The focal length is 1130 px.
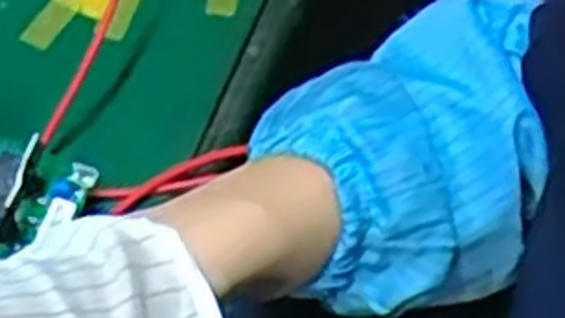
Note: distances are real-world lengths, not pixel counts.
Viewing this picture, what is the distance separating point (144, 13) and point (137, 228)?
23.6 centimetres

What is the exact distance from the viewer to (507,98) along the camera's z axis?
1.352 feet

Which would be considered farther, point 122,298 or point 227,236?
point 227,236

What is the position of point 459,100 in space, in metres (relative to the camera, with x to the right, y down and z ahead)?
(0.063, -0.021, 0.416)

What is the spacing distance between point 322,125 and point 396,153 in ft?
0.091

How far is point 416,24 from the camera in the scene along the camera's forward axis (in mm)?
447

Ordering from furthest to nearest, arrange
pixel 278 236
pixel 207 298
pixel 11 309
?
1. pixel 278 236
2. pixel 207 298
3. pixel 11 309

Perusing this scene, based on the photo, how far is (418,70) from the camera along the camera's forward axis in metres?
0.426

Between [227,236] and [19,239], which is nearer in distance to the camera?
[227,236]

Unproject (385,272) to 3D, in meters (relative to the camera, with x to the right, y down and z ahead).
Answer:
(0.036, 0.040, 0.407)

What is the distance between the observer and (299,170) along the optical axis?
15.50 inches

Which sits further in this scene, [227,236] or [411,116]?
[411,116]

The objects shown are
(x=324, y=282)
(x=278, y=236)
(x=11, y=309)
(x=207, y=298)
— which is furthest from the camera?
(x=324, y=282)

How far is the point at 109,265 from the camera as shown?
1.079 ft

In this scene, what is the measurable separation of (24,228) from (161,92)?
109mm

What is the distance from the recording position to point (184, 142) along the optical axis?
1.676ft

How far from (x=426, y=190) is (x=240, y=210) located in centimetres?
6.8

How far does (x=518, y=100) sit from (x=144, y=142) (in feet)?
0.568

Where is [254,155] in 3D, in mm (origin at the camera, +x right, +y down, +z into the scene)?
(-10, -1, 416)

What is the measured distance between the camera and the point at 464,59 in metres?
0.429

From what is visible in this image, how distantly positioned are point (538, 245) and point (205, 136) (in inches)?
8.05

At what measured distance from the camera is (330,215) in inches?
15.27

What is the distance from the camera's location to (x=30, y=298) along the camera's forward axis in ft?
1.011
